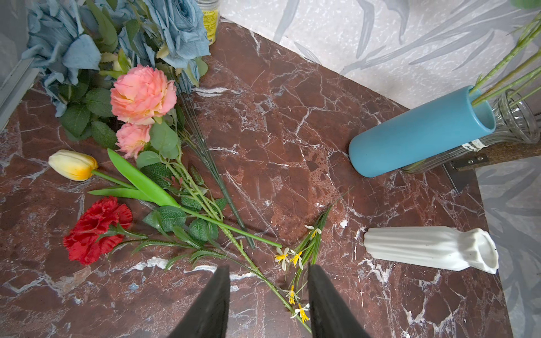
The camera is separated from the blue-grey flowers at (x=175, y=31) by 21.5 centimeters.
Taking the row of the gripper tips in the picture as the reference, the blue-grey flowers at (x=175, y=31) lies above it.
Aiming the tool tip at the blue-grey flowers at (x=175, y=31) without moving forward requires 10.7 centimeters left and 12.1 centimeters up.
